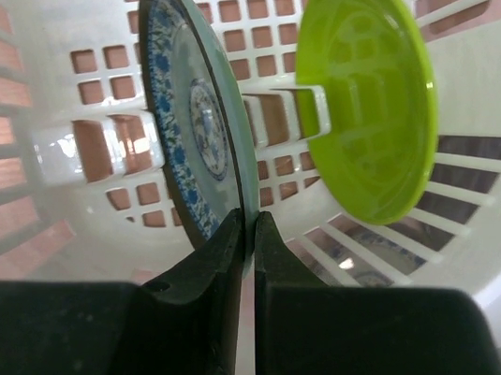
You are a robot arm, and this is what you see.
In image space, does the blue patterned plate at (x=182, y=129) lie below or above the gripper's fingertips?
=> Above
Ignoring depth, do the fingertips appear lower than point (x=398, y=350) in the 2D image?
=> No
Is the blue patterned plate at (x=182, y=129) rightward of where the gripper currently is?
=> No
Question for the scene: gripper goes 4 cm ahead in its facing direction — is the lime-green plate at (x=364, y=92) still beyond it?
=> Yes
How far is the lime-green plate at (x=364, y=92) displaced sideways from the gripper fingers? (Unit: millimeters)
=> 66 mm right
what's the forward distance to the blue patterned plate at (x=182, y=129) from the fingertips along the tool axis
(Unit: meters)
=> 0.07 m
